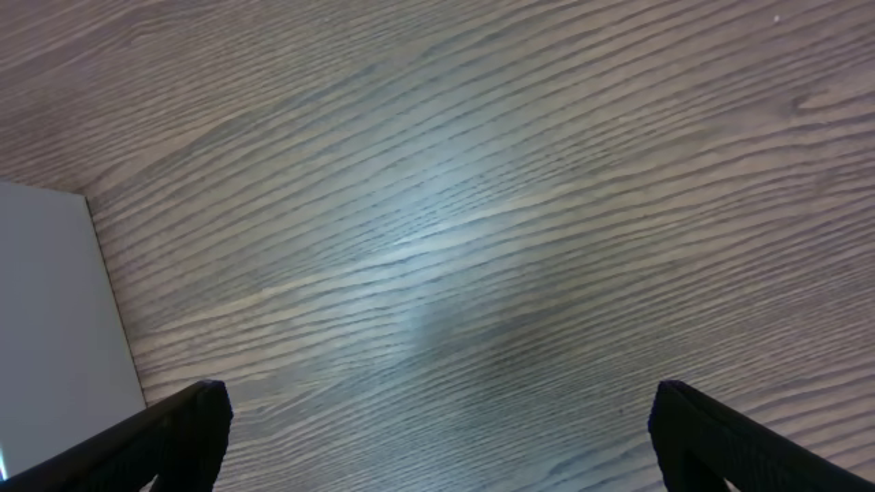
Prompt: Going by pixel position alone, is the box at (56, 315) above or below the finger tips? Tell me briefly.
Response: In the shot, the box at (56, 315) is above the finger tips.

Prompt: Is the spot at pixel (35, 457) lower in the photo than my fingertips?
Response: Yes.

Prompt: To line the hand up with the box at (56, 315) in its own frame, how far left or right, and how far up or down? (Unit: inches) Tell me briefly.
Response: It's 8.7 inches to the left and 2.9 inches down.

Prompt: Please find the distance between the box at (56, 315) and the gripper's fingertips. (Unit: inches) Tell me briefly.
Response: I estimate 10.7 inches.

